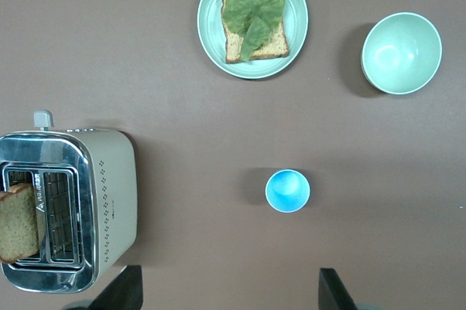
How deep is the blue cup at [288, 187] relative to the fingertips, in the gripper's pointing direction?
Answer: Roughly 434 millimeters ahead of the tips.
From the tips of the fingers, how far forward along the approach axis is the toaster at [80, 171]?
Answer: 269 millimeters from the fingertips.
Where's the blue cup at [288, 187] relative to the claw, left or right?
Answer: From what I can see, right.
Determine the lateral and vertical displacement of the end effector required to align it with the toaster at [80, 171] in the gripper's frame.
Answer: The gripper should go 235 millimeters left and 39 millimeters up.
